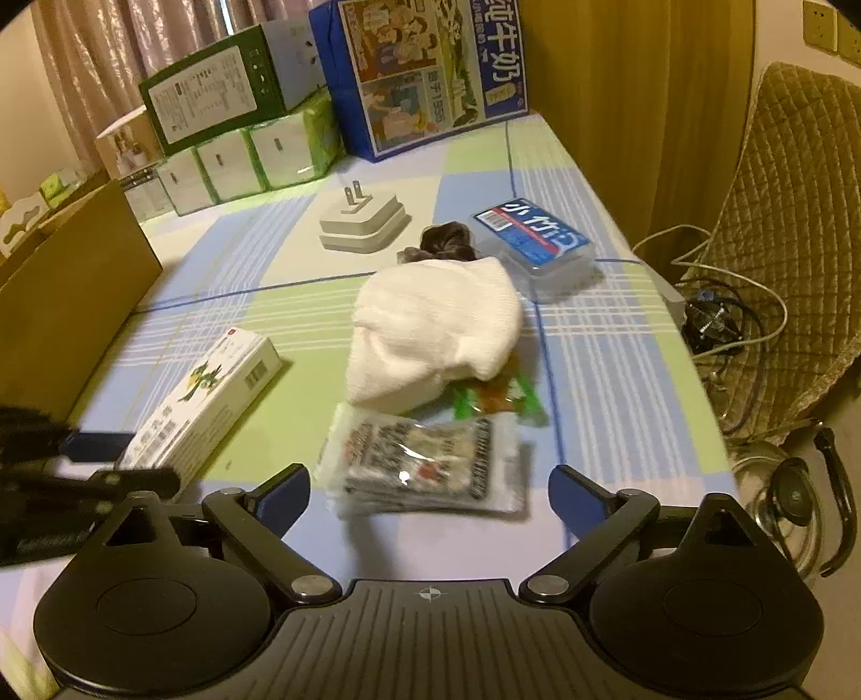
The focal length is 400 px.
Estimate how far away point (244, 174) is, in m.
0.446
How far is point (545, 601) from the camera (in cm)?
5.4
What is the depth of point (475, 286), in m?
0.211
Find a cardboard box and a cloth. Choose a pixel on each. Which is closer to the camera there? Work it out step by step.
Cardboard box: pixel (118, 266), depth: about 31.4 cm
Cloth: pixel (431, 324), depth: about 19.4 cm
Compare the depths: 19.4 < 31.4
Closer to the camera: cloth
